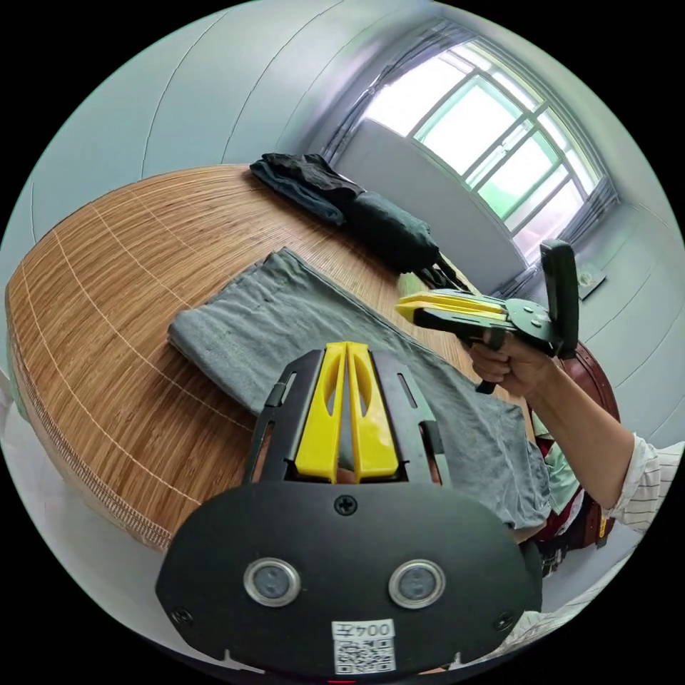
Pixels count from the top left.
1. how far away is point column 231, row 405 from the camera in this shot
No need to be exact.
17 centimeters
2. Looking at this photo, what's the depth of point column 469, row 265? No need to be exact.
212 centimeters
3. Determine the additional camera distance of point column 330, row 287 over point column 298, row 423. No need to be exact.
25 centimeters
